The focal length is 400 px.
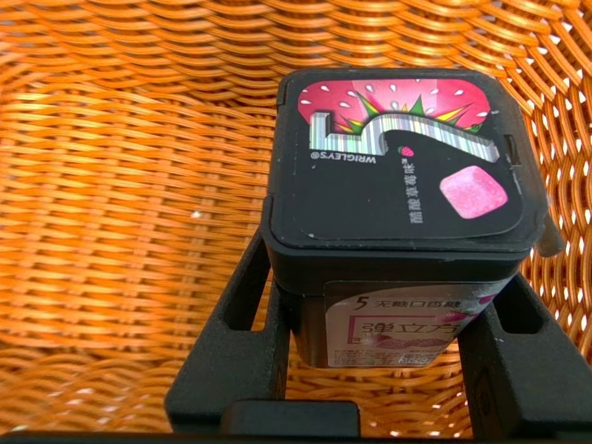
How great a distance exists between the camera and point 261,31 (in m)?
0.163

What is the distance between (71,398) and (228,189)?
10.3 cm

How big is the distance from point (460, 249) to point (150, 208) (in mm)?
159

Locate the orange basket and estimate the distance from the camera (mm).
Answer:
(87,203), 194 mm

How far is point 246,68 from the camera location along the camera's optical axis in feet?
0.598

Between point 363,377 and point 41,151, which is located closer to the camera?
point 363,377

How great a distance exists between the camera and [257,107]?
0.201 metres

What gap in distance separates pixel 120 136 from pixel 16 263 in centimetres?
7.2

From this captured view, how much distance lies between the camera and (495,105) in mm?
82

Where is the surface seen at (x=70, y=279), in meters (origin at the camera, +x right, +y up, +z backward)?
(-0.099, -0.026, -0.186)

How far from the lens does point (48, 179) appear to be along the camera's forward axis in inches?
7.74

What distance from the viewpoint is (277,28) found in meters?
0.161

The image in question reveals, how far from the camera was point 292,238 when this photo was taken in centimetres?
7.0

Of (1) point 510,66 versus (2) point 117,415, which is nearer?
(2) point 117,415

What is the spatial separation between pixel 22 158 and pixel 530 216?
21.5cm

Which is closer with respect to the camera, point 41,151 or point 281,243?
point 281,243

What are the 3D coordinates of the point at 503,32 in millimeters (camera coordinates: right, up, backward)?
(83, 76, -154)

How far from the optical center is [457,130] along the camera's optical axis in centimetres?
7.9
